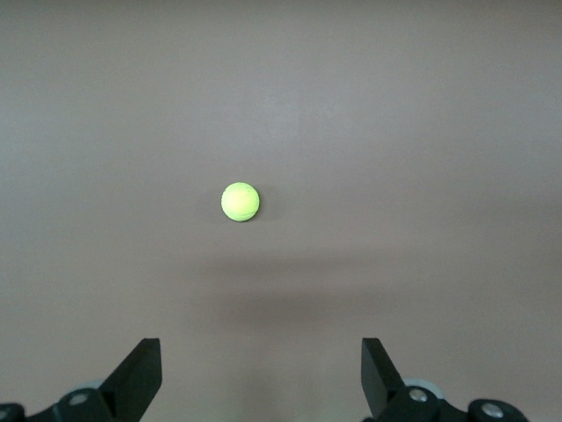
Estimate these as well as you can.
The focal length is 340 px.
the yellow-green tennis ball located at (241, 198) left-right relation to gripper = left
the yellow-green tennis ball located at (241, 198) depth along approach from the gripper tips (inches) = 16.6
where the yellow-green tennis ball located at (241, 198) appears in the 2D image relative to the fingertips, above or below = above
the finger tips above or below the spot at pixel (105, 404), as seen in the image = above
